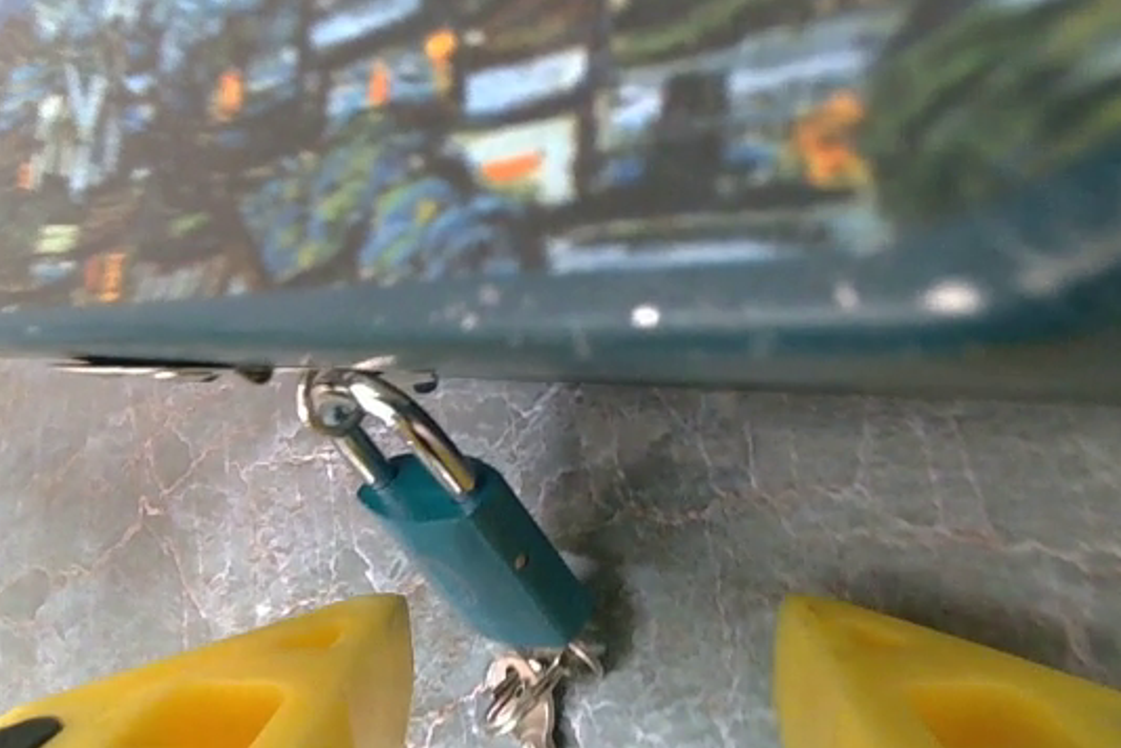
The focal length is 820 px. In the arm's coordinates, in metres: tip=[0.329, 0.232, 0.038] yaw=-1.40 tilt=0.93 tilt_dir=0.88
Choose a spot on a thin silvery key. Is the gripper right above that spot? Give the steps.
Thin silvery key: at (538, 721)
Where the gripper would land: (692, 614)
Gap right in the image ≈ -0.026 m
Gap up in the image ≈ -0.018 m
Image right, in the arm's axes = (cos(yaw), sin(yaw)) = (cos(-1.40), sin(-1.40)) = (0.170, -0.985)
Image up, in the arm's axes = (-sin(yaw), cos(yaw)) = (0.985, 0.170)
Move = gap right × image right + gap up × image up = -0.026 × (0.170, -0.985) + (-0.018) × (0.985, 0.170) = (-0.022, 0.023) m
Goal = tip + move = (0.329, 0.232) + (-0.022, 0.023) = (0.307, 0.255) m
Distance to move = √((-0.022)² + 0.023²) = 0.032 m
Lined up (within 0.02 m)? 0.032 ≥ 0.02, so no
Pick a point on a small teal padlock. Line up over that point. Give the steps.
Small teal padlock: at (469, 545)
Where the gripper would land: (692, 614)
Gap right in the image ≈ -0.011 m
Gap up in the image ≈ 0.010 m
Image right, in the arm's axes = (cos(yaw), sin(yaw)) = (cos(-1.40), sin(-1.40)) = (0.170, -0.985)
Image up, in the arm's axes = (-sin(yaw), cos(yaw)) = (0.985, 0.170)
Move = gap right × image right + gap up × image up = -0.011 × (0.170, -0.985) + 0.010 × (0.985, 0.170) = (0.008, 0.013) m
Goal = tip + move = (0.329, 0.232) + (0.008, 0.013) = (0.337, 0.245) m
Distance to move = √(0.008² + 0.013²) = 0.015 m
Lined up before moving (within 0.02 m)? 0.015 < 0.02, so yes
